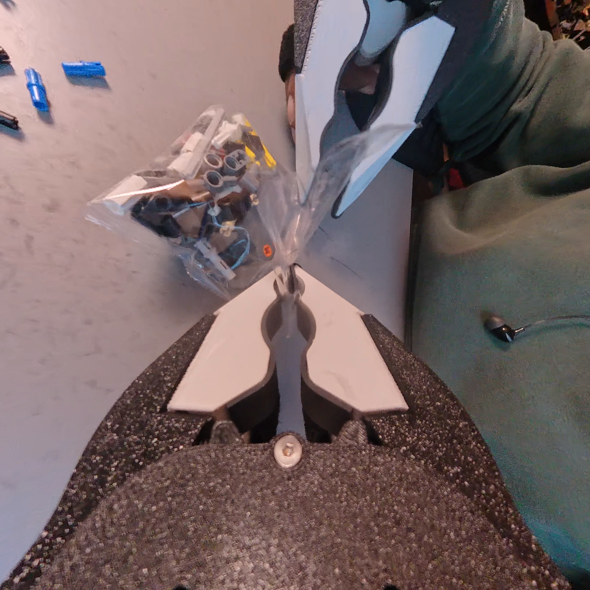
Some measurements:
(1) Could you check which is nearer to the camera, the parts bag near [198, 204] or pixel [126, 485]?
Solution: pixel [126, 485]
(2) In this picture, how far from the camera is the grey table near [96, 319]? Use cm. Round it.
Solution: 11 cm
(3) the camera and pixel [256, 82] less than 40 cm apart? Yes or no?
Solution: yes
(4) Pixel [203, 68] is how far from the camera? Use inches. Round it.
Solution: 6 in
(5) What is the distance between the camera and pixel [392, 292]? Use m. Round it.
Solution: 0.24 m
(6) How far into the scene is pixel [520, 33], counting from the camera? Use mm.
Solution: 243 mm
